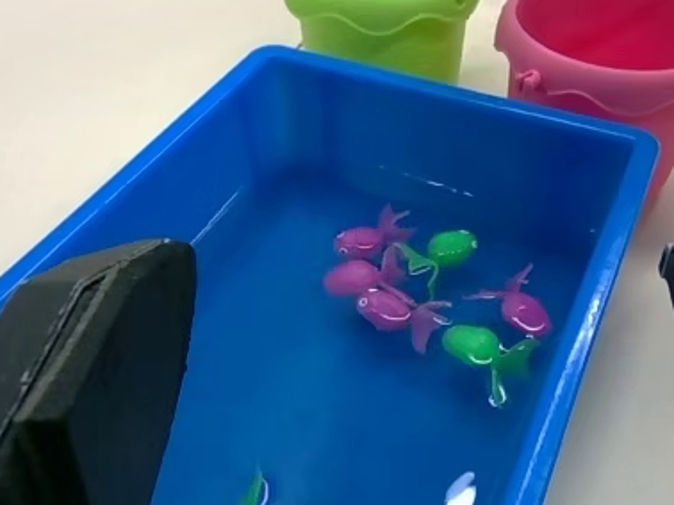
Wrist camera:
The nearer to the camera, of point (537, 500) and point (59, 243), is point (537, 500).
Point (263, 477) and point (270, 211) differ in depth, and the closer of them is point (263, 477).
Seen from the camera, point (148, 432) lies at a depth of 7.7 cm.
The 3D distance between point (59, 243) and point (270, 211) comes to 12.4 cm.
The camera sees point (266, 477) at a depth of 25.6 cm.
